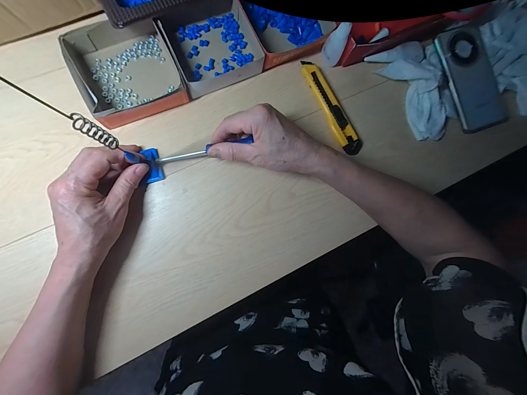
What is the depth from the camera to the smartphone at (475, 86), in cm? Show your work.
Edges: (453, 28), (487, 128)
Actual size parallel to the image plane: about 17.0 cm
Size in the image = sqrt((487 - 453)^2 + (128 - 28)^2) = 106 px
Focal length: about 230 px
Distance from the camera = focal length * actual size / size in the image = 230 * 17.0 / 106 = 36.9 cm
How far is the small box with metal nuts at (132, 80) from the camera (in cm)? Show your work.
Edges: (106, 19), (142, 118)
Actual size parallel to the image plane: about 14.0 cm
Size in the image = sqrt((142 - 106)^2 + (118 - 19)^2) = 105 px
Distance from the camera = focal length * actual size / size in the image = 230 * 14.0 / 105 = 30.7 cm
